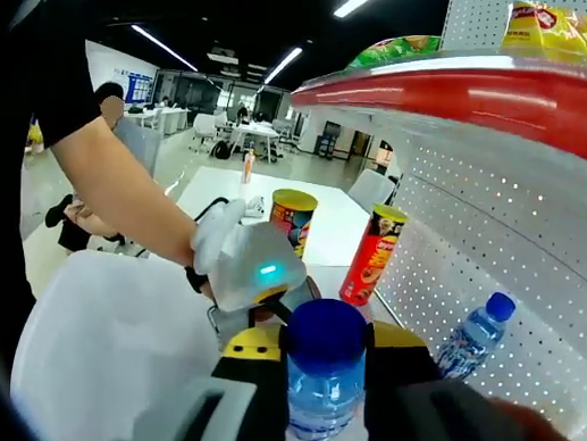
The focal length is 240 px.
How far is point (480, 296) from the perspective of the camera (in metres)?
0.28

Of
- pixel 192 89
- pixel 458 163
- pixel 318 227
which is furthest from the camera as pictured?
pixel 192 89

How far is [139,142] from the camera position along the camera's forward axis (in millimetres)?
1272

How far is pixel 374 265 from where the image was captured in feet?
1.41

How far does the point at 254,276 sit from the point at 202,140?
6.17 meters

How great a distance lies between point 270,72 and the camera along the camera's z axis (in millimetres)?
5394

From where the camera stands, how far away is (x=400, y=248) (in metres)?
0.49

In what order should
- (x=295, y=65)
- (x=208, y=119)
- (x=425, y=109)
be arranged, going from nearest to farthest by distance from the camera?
(x=425, y=109), (x=295, y=65), (x=208, y=119)

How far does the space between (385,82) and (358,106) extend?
1.24 inches

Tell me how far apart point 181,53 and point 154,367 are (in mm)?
7037

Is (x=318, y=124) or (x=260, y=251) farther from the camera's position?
(x=318, y=124)

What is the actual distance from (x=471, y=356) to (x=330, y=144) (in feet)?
23.17

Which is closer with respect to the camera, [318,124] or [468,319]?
[468,319]

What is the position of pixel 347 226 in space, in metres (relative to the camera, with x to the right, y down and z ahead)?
(0.306, 0.036, 1.323)

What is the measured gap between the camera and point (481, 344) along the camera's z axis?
0.647ft

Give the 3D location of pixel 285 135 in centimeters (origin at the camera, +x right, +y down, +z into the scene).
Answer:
(-27.9, -247.2, 673.5)

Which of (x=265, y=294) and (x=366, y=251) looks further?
(x=366, y=251)

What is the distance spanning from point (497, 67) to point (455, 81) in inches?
0.80

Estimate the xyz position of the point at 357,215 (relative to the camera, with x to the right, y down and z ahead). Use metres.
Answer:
(0.416, -0.033, 1.533)

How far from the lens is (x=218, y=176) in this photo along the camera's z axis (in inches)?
62.73

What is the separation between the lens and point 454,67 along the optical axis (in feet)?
0.23

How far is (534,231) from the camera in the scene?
0.671 ft

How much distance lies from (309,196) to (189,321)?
0.32m
